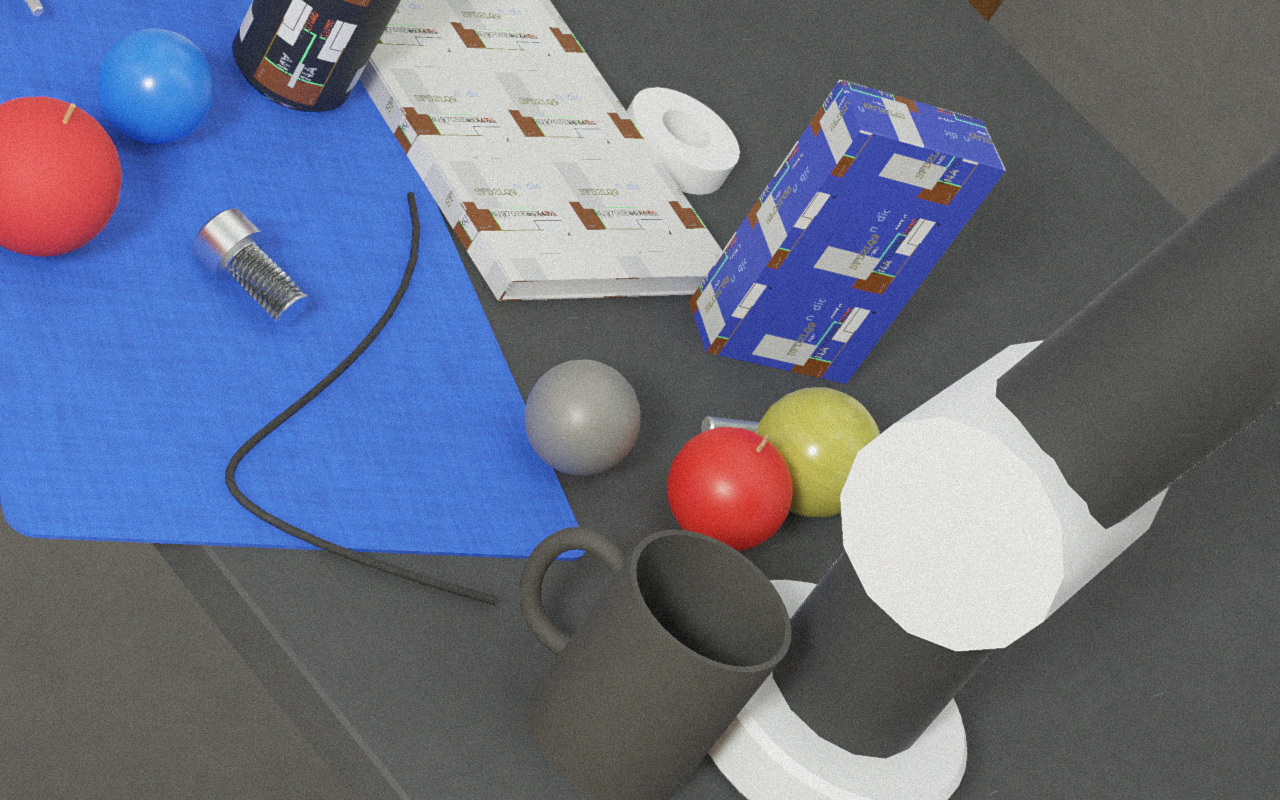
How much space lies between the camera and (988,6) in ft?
9.85

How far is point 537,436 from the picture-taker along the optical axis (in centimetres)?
132.6

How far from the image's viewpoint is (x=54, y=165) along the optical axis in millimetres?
1230

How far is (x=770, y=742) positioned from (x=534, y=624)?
119 mm

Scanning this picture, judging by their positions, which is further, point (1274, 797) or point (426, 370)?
point (1274, 797)

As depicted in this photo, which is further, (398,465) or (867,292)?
(867,292)

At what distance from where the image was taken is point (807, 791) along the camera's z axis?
123.4 centimetres

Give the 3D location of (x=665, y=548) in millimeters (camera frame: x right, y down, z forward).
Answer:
(11, 65, 1207)

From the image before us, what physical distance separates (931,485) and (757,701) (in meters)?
0.15

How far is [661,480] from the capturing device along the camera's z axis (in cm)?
139.0

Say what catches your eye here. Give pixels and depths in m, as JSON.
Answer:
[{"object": "bolt", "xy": [247, 263], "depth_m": 1.315}]

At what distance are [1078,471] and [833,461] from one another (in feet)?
0.83

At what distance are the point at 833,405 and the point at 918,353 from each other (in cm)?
21.2

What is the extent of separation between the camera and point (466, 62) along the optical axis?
5.062ft

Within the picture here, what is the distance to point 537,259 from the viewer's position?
4.732 ft

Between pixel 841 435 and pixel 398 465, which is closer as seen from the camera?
pixel 398 465

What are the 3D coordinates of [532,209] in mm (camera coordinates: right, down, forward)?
(-57, -102, 1472)

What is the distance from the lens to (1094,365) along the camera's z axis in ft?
3.69
